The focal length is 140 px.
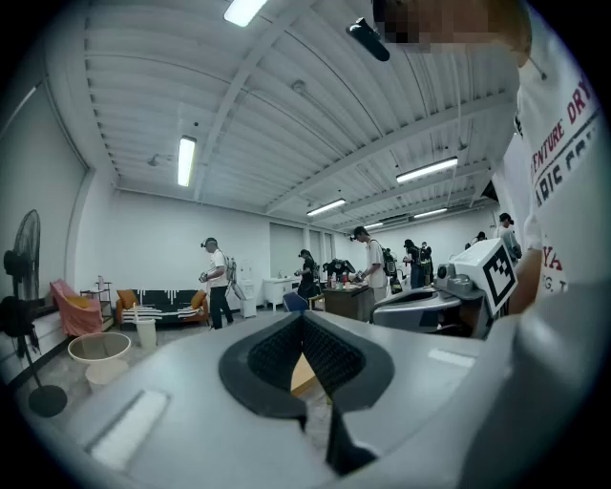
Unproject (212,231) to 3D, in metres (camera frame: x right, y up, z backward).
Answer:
(-2.290, 0.281, -3.268)

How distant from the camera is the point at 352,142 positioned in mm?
1927

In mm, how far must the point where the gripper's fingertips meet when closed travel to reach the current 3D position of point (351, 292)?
2024

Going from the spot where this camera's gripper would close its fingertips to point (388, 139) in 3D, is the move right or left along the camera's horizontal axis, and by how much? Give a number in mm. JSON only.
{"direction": "right", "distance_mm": 1234}

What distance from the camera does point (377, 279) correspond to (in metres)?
1.796

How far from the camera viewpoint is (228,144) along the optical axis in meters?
1.773

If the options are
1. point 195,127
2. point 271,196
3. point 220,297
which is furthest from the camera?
point 271,196

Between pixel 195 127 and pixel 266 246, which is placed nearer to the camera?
pixel 195 127

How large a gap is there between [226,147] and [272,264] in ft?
11.044

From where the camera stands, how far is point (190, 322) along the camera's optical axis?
2.288 metres

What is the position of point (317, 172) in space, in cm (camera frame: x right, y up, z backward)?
(27.5, 140.4, -269.4)

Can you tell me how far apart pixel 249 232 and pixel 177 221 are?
1.900m

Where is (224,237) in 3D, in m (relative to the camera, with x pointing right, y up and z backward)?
(-2.044, 0.142, -3.470)

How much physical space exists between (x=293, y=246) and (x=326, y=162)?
3262mm

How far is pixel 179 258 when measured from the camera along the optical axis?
2.649 m

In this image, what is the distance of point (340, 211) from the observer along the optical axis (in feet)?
14.955

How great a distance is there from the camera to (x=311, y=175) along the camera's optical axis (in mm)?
2789

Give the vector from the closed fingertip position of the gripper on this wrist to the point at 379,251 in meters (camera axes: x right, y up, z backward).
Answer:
(1.012, -0.066, -1.696)

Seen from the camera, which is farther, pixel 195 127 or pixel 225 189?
pixel 225 189

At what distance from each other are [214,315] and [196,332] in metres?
0.608

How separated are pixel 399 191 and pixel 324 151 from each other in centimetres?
249.9

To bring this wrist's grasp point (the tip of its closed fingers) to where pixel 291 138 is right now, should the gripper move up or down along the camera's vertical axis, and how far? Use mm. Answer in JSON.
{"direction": "up", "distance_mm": 1578}

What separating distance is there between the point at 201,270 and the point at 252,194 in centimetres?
221.7

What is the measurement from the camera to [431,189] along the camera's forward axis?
326.5cm

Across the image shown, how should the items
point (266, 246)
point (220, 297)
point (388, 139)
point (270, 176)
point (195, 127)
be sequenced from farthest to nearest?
point (266, 246), point (270, 176), point (220, 297), point (388, 139), point (195, 127)

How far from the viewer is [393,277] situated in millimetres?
1925

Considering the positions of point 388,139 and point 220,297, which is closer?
point 388,139
